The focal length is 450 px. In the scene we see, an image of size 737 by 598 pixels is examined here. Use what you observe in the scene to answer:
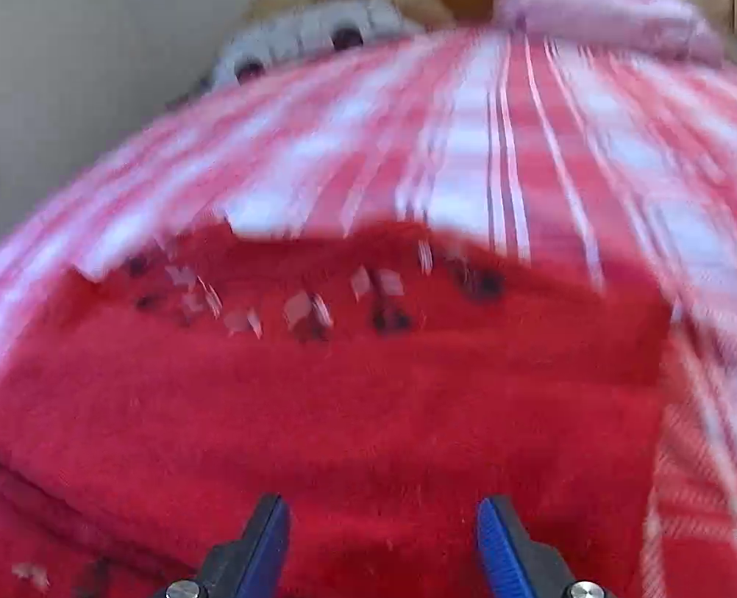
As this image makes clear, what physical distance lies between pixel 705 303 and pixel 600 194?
0.126 meters

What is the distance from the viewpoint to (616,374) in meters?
0.155

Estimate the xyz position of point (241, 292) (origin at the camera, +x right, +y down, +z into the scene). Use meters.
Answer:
(-0.078, -0.006, 0.273)

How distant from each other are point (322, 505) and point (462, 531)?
0.047m

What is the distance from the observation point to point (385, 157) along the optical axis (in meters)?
0.414

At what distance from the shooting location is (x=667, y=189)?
29.9cm

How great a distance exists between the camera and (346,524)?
0.129 metres

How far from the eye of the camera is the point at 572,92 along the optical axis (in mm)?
532

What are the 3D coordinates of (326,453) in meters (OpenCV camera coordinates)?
(-0.015, 0.055, 0.155)

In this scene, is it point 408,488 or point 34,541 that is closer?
point 408,488

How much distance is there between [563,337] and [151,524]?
0.186 metres

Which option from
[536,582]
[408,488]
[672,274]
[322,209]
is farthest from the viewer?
[322,209]

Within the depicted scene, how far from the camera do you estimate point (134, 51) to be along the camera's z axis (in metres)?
1.685

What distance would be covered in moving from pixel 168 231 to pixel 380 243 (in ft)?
0.736

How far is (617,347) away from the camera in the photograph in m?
0.165

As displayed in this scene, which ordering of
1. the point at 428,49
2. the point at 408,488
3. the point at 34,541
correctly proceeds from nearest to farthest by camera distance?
the point at 408,488, the point at 34,541, the point at 428,49

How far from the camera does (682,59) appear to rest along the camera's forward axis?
80.0 centimetres

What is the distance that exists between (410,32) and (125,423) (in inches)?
48.35

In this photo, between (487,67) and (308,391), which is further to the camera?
(487,67)

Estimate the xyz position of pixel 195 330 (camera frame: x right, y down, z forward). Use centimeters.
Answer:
(-10.2, 1.6, 25.3)

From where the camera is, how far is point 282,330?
0.237 metres

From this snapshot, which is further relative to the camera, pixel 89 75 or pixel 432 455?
pixel 89 75

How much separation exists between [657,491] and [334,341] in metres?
0.159
